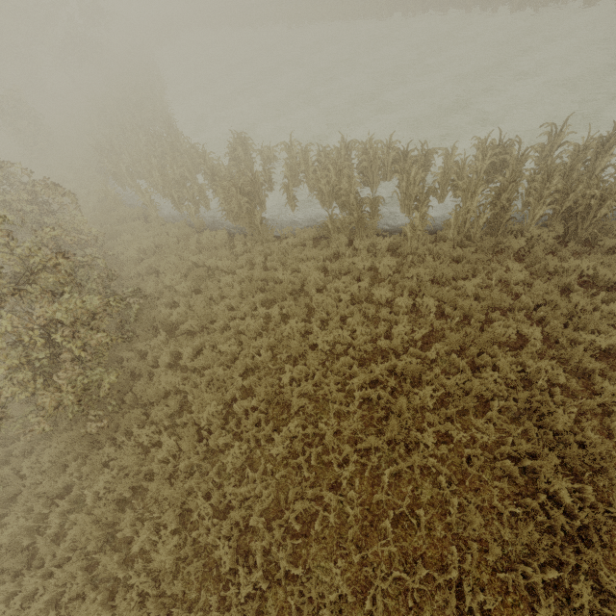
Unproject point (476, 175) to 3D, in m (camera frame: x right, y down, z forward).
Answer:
(5.83, -4.57, 10.63)

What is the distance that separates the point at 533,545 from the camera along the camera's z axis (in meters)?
5.11

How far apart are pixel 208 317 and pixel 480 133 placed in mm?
14587

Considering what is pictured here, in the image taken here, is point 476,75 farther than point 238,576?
Yes

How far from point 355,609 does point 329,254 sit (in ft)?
27.6

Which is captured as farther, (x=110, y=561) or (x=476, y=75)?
(x=476, y=75)

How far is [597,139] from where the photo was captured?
366 inches

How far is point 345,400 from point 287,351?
6.99ft

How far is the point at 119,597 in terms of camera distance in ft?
18.9

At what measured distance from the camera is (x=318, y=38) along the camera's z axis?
1127 inches

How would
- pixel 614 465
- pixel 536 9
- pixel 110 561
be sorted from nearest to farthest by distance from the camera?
pixel 614 465 < pixel 110 561 < pixel 536 9

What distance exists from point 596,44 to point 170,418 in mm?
27569

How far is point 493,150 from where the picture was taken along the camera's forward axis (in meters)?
10.1

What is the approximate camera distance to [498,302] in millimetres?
7789

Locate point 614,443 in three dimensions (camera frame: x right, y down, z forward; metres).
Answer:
(5.83, 2.57, 5.86)

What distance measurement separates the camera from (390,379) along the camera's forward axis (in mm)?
7273

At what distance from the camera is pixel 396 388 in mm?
7277

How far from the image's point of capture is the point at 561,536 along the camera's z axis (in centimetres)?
518

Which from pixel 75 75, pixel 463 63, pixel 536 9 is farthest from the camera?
pixel 75 75

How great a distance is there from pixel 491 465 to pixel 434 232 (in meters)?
6.94

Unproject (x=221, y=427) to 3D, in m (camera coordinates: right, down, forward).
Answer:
(-2.09, 2.91, 7.49)

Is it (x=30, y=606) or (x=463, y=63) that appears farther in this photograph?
(x=463, y=63)

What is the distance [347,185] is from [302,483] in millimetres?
9003
